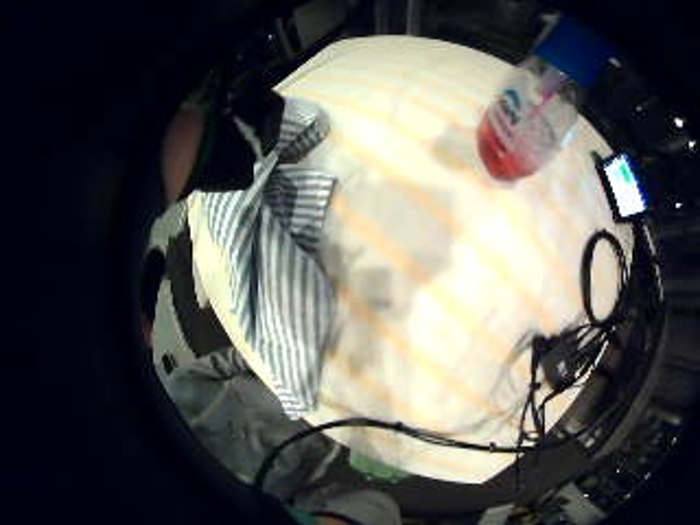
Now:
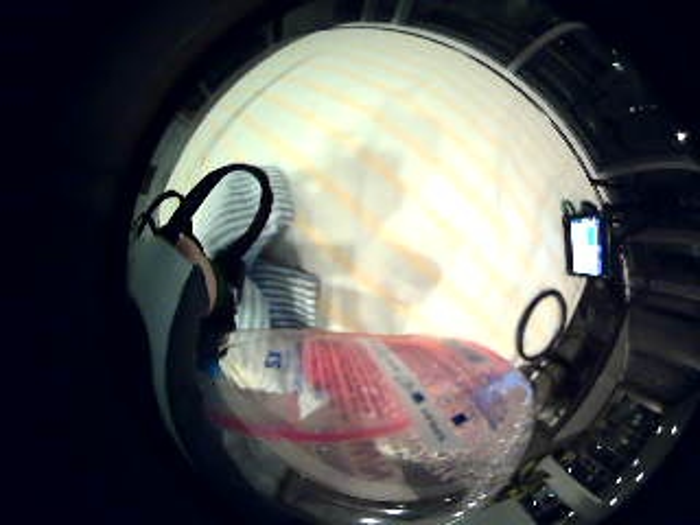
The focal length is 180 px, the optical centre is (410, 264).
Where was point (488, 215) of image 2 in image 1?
hidden
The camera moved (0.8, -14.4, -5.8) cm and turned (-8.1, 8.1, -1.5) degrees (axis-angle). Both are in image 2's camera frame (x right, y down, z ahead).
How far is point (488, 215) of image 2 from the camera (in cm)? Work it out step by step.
In image 1: hidden, so can't triangulate
Depth: about 24.6 cm
